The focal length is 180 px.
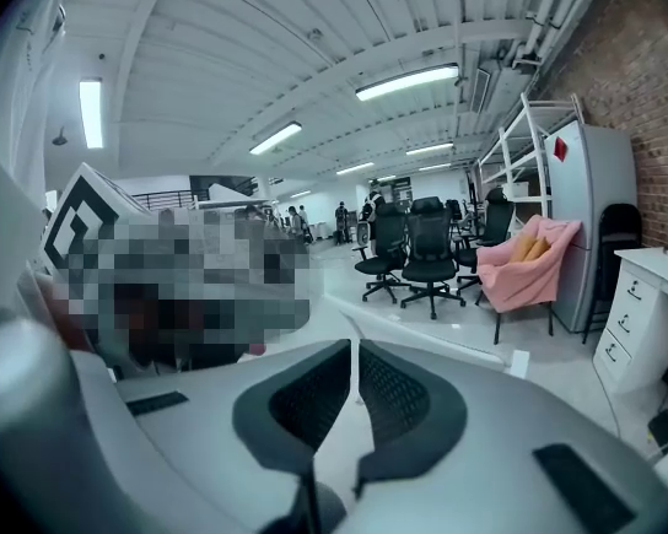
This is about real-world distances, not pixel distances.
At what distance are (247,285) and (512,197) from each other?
3.013m

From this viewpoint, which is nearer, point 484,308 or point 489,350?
point 489,350

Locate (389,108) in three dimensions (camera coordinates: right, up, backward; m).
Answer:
(0.955, 2.857, -2.582)

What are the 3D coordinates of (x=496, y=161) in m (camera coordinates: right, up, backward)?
(3.335, 2.147, -2.636)

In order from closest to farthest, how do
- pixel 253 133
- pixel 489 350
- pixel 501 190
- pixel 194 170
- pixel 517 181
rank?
pixel 489 350
pixel 501 190
pixel 517 181
pixel 253 133
pixel 194 170

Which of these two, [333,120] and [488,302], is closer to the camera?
[488,302]

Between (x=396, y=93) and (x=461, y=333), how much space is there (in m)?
3.406

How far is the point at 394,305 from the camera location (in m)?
2.023

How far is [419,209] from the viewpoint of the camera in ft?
6.146

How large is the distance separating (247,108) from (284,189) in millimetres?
3022

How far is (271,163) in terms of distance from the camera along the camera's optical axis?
4.495 metres

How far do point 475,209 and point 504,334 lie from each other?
3879 mm

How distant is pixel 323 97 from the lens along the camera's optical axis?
7.027 ft

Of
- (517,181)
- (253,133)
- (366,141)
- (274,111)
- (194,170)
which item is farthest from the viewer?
(366,141)

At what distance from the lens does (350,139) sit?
3.631 m

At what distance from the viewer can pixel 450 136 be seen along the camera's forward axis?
3777 millimetres

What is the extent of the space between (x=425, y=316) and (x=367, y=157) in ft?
15.786

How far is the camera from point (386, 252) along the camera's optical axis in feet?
7.372

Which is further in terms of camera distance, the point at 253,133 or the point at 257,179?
the point at 257,179

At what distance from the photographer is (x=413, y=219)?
1.951m

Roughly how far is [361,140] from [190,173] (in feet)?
13.094

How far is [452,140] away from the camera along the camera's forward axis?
3882 mm

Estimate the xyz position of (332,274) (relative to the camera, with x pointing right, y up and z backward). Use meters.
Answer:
(-0.038, -0.142, -3.566)
